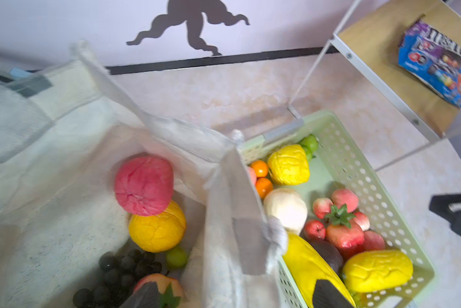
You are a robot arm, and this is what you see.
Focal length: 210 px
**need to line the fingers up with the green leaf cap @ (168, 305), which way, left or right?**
Left.

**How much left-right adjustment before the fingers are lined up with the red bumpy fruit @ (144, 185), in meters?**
0.10 m to the left.

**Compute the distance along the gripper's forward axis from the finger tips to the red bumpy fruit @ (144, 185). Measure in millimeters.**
Approximately 142 mm.

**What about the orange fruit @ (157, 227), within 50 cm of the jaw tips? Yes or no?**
Yes.

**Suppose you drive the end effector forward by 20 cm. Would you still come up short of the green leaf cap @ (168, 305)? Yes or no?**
No.

